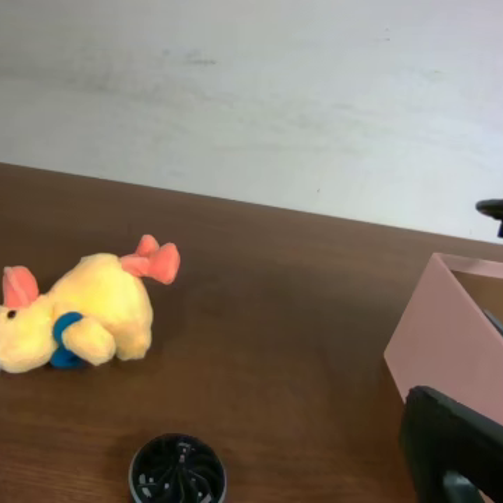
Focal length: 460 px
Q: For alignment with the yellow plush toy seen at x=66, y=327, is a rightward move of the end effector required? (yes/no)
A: no
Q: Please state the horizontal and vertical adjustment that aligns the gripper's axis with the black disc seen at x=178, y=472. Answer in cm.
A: The sideways and vertical offset from the gripper's axis to the black disc seen at x=178, y=472 is 0.6 centimeters left and 13.1 centimeters down.
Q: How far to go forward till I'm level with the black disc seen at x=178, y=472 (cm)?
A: Measured along the approach axis, the fingertips are short of the black disc seen at x=178, y=472 by 8.7 centimeters.
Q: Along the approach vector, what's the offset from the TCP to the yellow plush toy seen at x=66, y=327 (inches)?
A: The remaining forward travel before the fingers are even with the yellow plush toy seen at x=66, y=327 is 6.7 inches.
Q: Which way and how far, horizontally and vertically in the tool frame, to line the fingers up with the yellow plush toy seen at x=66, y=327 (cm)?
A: Aligning the claw with the yellow plush toy seen at x=66, y=327 in the gripper's own frame takes 8.0 centimeters left and 10.0 centimeters down.
